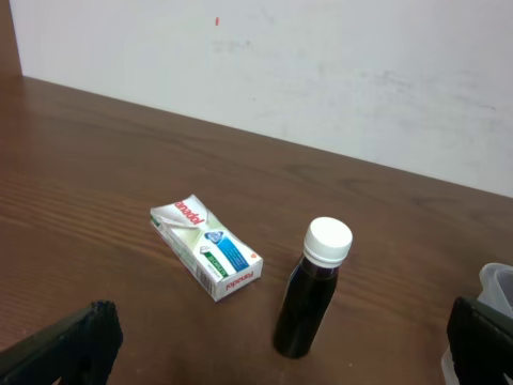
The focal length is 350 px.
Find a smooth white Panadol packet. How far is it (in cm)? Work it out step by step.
Location: (222, 262)
Opposite edges: (183, 262), (224, 226)
Size in pixels = √((224 − 183)² + (262 − 226)²) = 55 px
Physical size ≈ 4.9 cm
Depth = focal length × physical size ÷ size in pixels = 350 × 4.9 ÷ 55 = 31.2 cm
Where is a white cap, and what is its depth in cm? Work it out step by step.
Location: (329, 234)
Opposite edges: (319, 265), (336, 219)
Size in pixels = √((336 − 319)² + (265 − 219)²) = 49 px
Physical size ≈ 3.3 cm
Depth = focal length × physical size ÷ size in pixels = 350 × 3.3 ÷ 49 = 23.6 cm
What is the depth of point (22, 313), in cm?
25.4
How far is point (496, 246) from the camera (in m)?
0.46
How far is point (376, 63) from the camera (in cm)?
52.7
